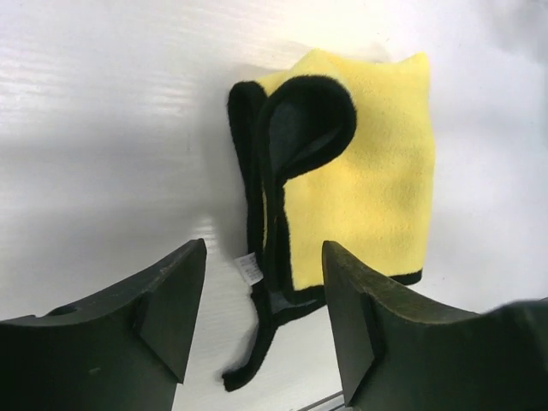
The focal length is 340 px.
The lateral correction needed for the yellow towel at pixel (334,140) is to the right.
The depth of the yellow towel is 16.1 centimetres.
